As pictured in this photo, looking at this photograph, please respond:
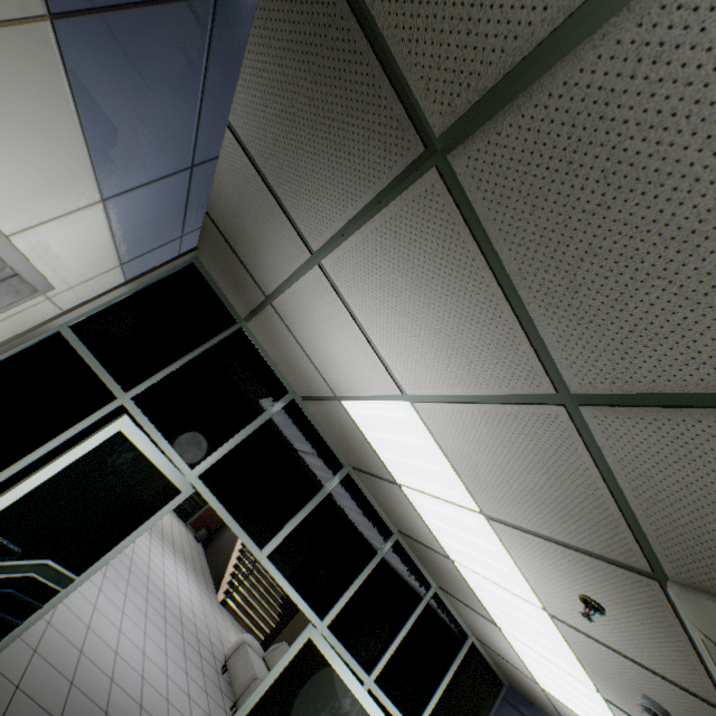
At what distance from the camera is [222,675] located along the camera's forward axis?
6887 millimetres

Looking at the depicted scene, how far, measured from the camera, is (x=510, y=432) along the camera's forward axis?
5.59 ft

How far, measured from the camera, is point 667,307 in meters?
0.94

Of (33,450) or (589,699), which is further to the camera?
(589,699)

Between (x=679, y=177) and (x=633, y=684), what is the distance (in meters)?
3.17

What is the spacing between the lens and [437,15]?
36.2 inches

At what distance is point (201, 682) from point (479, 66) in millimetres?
8459

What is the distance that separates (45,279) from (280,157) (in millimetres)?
1583

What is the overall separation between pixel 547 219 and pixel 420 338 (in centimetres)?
84

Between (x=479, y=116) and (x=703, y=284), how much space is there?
0.71 m

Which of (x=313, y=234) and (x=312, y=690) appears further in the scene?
(x=312, y=690)

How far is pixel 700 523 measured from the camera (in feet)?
4.13

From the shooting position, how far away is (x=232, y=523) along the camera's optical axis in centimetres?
345

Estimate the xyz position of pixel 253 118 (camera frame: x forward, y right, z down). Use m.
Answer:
(1.68, -0.49, -1.12)

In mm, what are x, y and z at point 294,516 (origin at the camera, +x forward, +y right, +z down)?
(3775, -667, 1669)

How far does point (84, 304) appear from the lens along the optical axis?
9.48ft

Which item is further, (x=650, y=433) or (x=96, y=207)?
(x=96, y=207)

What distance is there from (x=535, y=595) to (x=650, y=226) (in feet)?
9.18

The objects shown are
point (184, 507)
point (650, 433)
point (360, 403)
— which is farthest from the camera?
point (184, 507)

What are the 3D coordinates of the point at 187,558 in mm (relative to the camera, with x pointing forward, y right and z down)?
(10938, -5212, 6135)

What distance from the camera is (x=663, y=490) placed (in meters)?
1.29

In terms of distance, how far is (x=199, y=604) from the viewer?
8789 millimetres

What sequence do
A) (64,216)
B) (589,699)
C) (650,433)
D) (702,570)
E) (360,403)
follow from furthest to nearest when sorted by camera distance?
(589,699) > (360,403) > (64,216) > (702,570) > (650,433)
